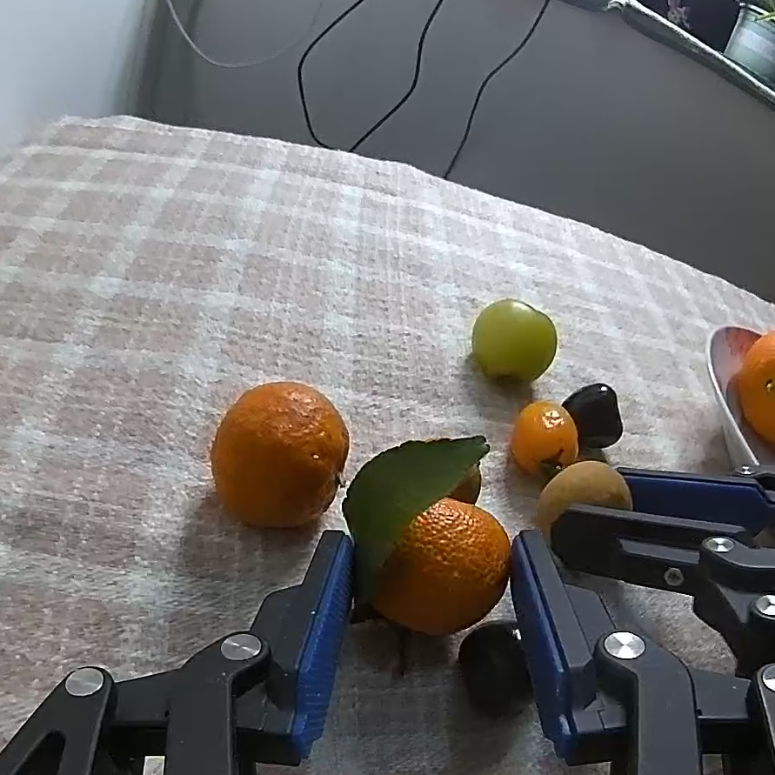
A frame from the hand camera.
Tell me how wide the small orange fruit at pixel column 280, row 444 is.
Answer: 3.3 centimeters
Planning a pinch grasp: is the green fruit at pixel column 512, row 337 narrower than the 2.2 centimeters finger gap? Answer yes or no.
Answer: no
Identify the one closer to the camera: the dark fruit at pixel column 595, row 408 or the small orange fruit at pixel column 280, row 444.
Answer: the small orange fruit
Can you tell how far the green fruit at pixel column 512, row 337 is from the camera?
Answer: 20.2 centimeters
